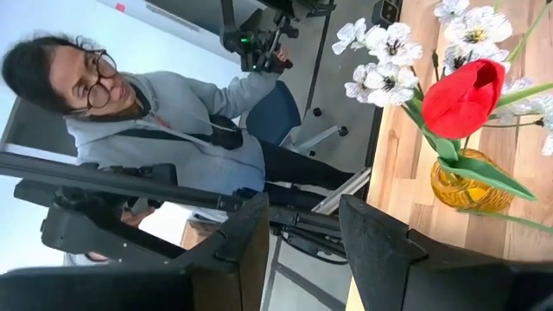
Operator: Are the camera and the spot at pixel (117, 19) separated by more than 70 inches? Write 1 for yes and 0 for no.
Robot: 1
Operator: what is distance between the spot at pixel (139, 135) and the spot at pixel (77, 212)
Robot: ~11.7 inches
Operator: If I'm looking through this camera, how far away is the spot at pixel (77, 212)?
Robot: ~13.7 inches
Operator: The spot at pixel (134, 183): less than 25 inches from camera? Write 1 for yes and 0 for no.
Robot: 1
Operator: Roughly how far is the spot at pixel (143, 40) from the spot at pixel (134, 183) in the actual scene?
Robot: ~118.6 inches
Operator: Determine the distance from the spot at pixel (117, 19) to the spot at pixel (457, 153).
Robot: ~130.7 inches
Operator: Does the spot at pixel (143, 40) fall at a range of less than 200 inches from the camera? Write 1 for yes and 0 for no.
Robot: 1
